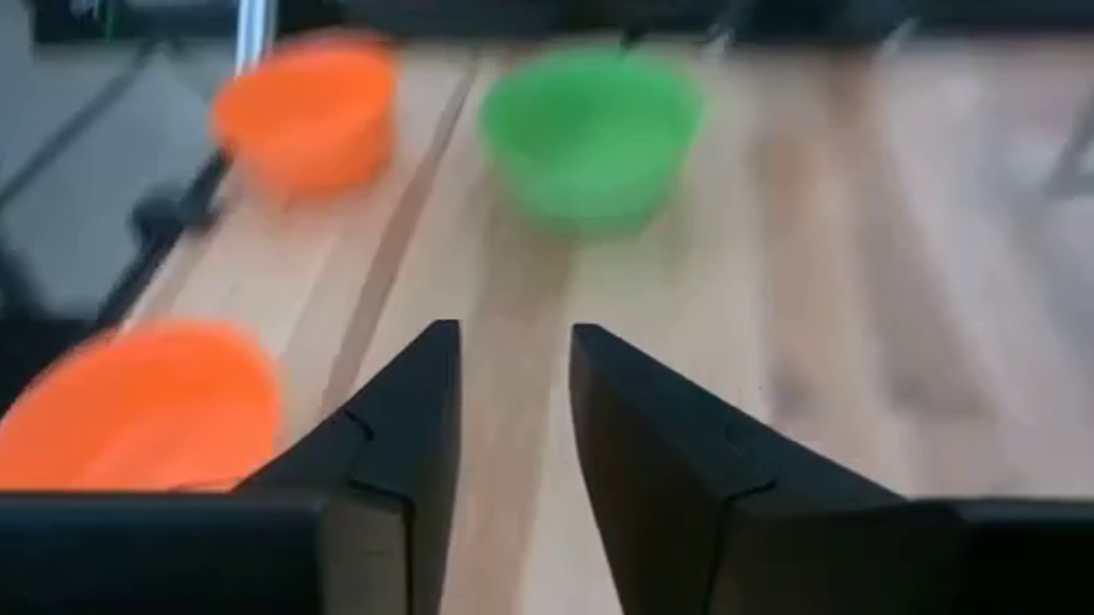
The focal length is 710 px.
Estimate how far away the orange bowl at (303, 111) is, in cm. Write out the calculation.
Actual size ≈ 11.0 cm
Opposite edges: (212, 114), (390, 114)
Apparent size = 390 - 212 = 178 px
Distance from the camera = focal length · actual size / apparent size = 710 · 11.0 / 178 = 43.9 cm
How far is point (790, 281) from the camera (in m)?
0.329
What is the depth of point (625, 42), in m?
0.504
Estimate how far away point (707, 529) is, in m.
0.062
